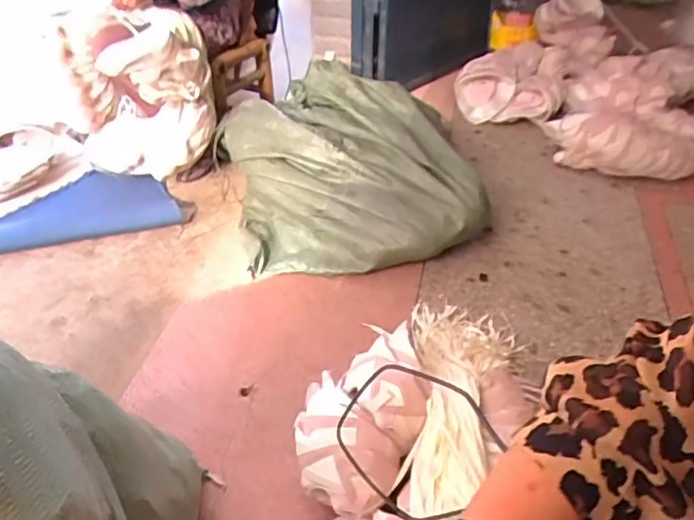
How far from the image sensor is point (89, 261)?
1467 mm

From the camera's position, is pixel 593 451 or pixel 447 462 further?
pixel 447 462

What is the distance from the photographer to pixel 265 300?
1320 millimetres

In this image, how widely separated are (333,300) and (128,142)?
0.797m

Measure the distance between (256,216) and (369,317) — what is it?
45.3cm

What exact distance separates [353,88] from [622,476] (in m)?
1.385

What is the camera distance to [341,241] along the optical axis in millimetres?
1362

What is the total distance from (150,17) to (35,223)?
0.664 meters

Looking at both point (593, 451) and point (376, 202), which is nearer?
point (593, 451)

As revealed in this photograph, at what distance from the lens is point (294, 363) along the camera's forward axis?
3.879 ft

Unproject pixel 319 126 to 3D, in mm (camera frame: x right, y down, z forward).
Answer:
(-72, -346, 1522)

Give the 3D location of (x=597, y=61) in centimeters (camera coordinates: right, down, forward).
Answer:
(93.3, -73.9, 218.4)

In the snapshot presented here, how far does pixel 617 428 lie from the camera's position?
12.03 inches

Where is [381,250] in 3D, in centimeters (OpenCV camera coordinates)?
(7.8, -2.2, 132.2)

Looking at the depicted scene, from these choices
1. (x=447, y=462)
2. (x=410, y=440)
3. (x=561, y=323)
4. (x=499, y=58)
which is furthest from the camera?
(x=499, y=58)

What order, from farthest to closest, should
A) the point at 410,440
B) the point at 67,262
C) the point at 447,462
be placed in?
1. the point at 67,262
2. the point at 410,440
3. the point at 447,462

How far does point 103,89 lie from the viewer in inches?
62.23

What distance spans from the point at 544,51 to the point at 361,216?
1477 mm

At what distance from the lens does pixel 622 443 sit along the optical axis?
30.1 cm

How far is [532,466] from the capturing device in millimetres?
309

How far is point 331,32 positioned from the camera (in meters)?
1.959

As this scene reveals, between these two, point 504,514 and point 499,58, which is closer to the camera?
point 504,514

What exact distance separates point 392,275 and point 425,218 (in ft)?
0.500
